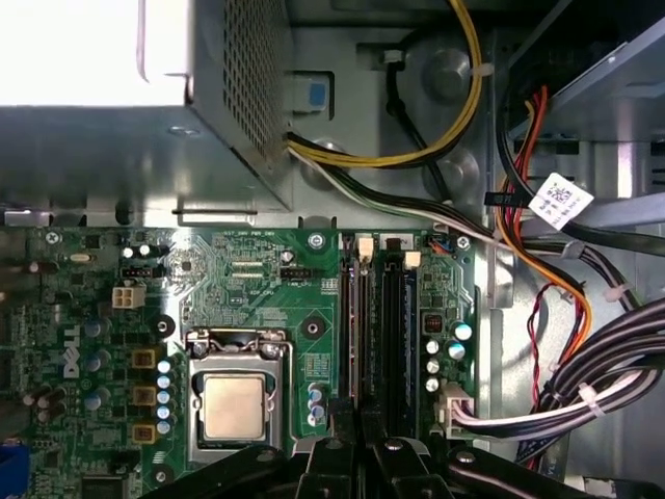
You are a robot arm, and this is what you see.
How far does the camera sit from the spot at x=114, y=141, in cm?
8.4
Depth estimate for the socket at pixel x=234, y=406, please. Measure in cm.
19.8
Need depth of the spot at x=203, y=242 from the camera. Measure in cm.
20.6
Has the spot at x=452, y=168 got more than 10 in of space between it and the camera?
no
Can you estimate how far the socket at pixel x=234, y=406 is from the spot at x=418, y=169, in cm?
14.9
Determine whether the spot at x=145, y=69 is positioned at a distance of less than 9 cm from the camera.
yes
